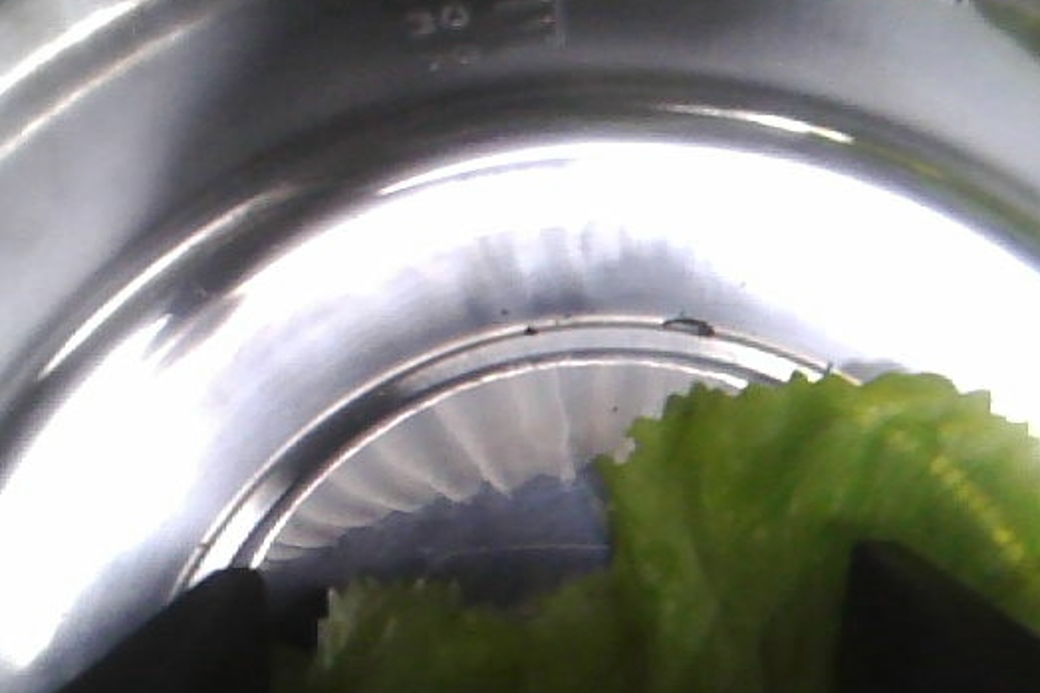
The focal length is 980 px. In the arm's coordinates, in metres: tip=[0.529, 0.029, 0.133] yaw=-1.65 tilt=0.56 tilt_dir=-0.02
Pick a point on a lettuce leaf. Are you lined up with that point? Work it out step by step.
Lettuce leaf: pixel (731, 596)
Going straight down, the gripper lands at: (552, 619)
Offset right in the picture: about 0.020 m
Offset up in the picture: about 0.004 m
Picture right, in the arm's axes = (cos(yaw), sin(yaw)) = (cos(-1.65), sin(-1.65)) = (-0.079, -0.997)
Picture up, in the arm's axes = (-sin(yaw), cos(yaw)) = (0.997, -0.079)
Move = offset right * picture right + offset up * picture up = 0.020 * (-0.079, -0.997) + 0.004 * (0.997, -0.079) = (0.002, -0.020) m
New position = tip + move = (0.529, 0.029) + (0.002, -0.020) = (0.531, 0.009) m
Length of the move = sqrt(0.002^2 + (-0.020)^2) = 0.02010 m
Lined up (within 0.02 m)? 0.02010 >= 0.02, so no
